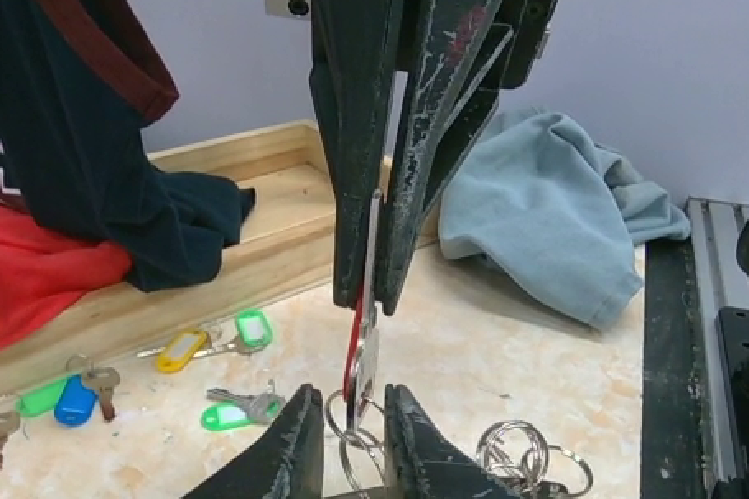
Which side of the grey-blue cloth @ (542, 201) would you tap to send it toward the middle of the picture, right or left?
right
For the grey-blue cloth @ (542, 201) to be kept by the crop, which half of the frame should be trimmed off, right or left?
left
